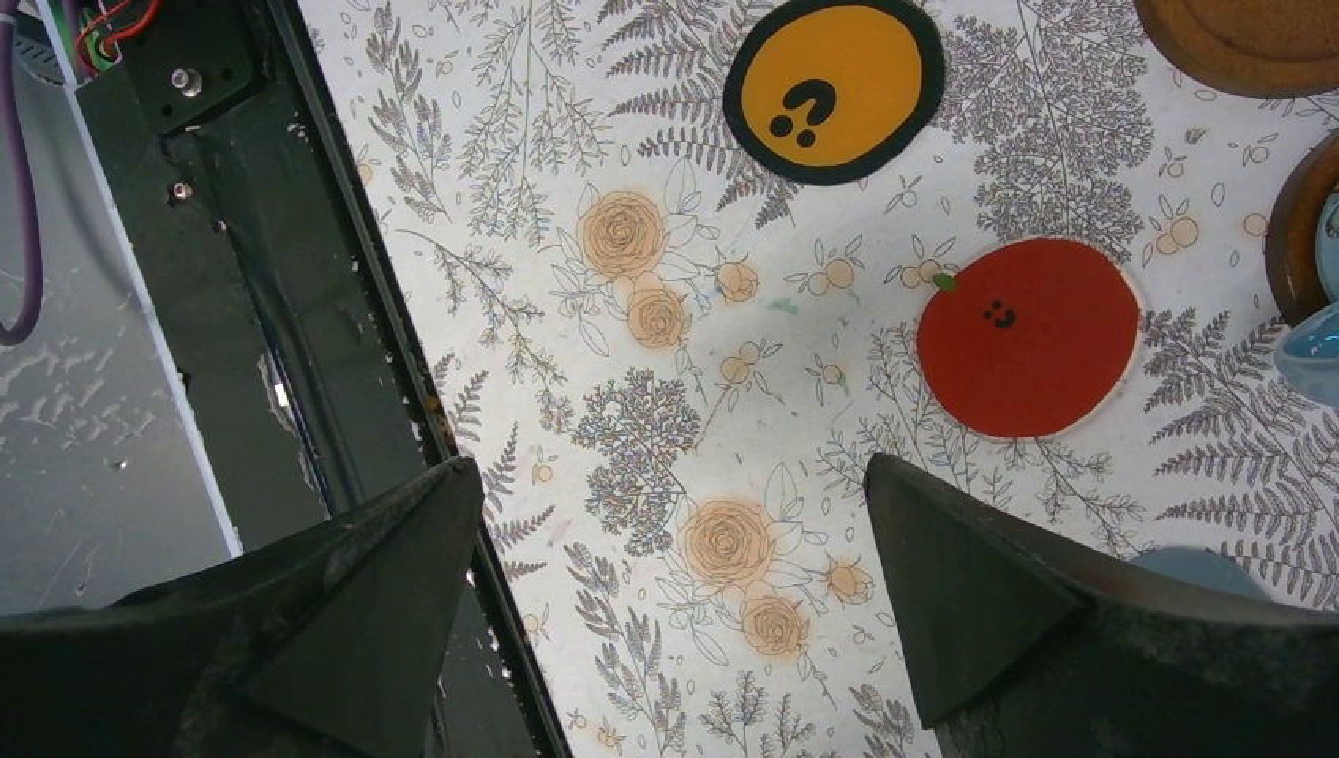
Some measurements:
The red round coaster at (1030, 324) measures 8.5 centimeters across.
